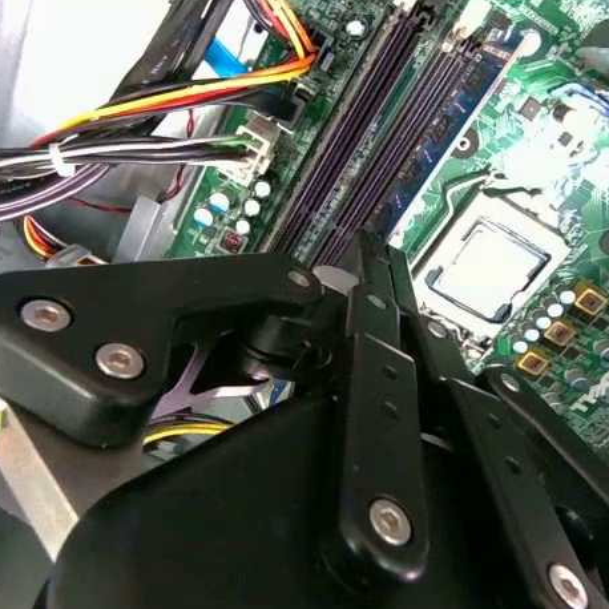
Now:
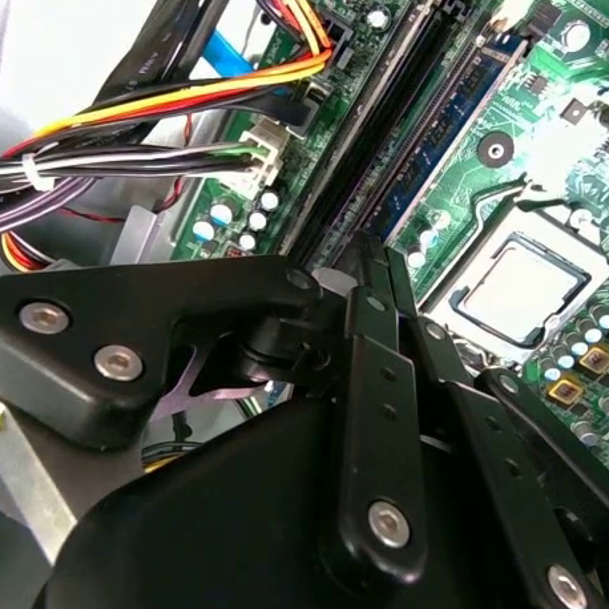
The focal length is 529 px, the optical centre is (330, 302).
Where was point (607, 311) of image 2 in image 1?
[567, 288]
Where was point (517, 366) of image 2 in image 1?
[489, 340]
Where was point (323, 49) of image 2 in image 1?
[308, 54]
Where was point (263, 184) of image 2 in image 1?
[257, 173]
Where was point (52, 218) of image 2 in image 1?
[65, 208]
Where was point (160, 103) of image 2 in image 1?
[168, 99]
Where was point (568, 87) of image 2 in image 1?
[524, 86]
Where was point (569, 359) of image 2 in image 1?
[535, 333]
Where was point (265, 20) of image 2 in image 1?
[257, 29]
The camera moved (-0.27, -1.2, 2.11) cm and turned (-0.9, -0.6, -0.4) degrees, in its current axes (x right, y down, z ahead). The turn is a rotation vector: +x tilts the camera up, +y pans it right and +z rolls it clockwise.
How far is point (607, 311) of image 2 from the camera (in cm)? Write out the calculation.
Match in image 1: (567, 288)
Lens distortion: small
With the camera's turn undone = (567, 288) rotated by (0.9, 0.6, 0.4) degrees = (574, 281)
Parallax in x = 574 − 607 = -33 px
Pixels from centre = 574 − 330 = 244 px
Depth = (focal length × move right − pixels from centre × move ahead) / parallax = (529 × (-0.27) − 244 × 2.11) / (-33) = (-142.83 − 514.84) / (-33) = -657.67 / (-33) = 19.9 cm
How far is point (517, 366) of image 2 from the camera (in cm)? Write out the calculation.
Match in image 1: (489, 340)
Lens distortion: small
With the camera's turn undone = (489, 340) rotated by (0.9, 0.6, 0.4) degrees = (495, 333)
Parallax in y = 333 − 366 = -33 px
Pixels from centre = 333 − 302 = 31 px
Depth = (focal length × move down − pixels from centre × move ahead) / parallax = (529 × (-1.2) − 31 × 2.11) / (-33) = (-634.8 − 65.41) / (-33) = -700.21 / (-33) = 21.2 cm
